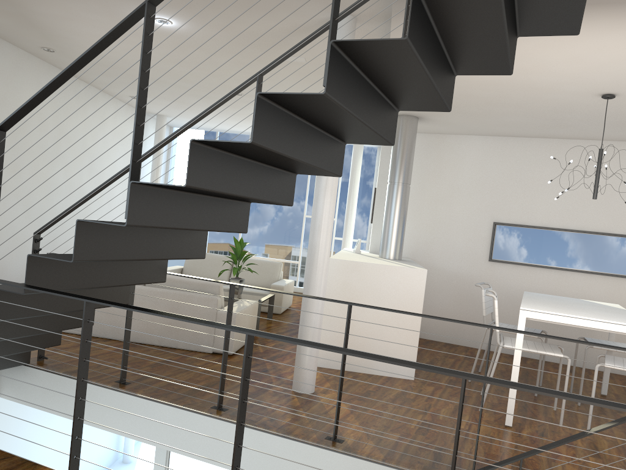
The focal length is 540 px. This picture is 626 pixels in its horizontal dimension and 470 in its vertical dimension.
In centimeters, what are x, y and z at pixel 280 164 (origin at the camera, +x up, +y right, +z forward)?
(37, -14, 238)

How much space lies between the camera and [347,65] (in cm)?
187

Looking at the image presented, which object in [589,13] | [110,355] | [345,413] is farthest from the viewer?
[110,355]

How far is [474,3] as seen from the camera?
1710 mm

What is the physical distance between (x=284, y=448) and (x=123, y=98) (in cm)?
548

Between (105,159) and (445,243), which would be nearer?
(445,243)

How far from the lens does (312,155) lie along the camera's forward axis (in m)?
2.30

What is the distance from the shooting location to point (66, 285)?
2411mm

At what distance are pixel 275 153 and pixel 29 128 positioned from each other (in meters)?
4.27

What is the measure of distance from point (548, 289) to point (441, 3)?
430cm

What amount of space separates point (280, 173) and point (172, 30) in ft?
7.00

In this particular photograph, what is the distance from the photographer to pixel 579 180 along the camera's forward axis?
5.29 metres

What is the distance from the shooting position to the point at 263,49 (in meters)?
4.26

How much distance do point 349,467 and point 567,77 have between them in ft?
8.96

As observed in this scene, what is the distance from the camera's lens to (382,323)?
13.5 feet

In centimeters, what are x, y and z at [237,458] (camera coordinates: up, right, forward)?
(-69, -25, 179)

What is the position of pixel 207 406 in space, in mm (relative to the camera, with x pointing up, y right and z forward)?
(-884, -593, 3046)

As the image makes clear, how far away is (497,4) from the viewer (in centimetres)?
170

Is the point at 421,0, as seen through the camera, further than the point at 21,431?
No

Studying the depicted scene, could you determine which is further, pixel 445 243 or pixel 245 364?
pixel 445 243

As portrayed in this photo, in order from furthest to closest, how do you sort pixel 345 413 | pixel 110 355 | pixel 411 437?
pixel 110 355 → pixel 345 413 → pixel 411 437

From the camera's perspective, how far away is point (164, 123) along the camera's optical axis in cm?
777

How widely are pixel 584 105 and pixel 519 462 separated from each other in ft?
8.92
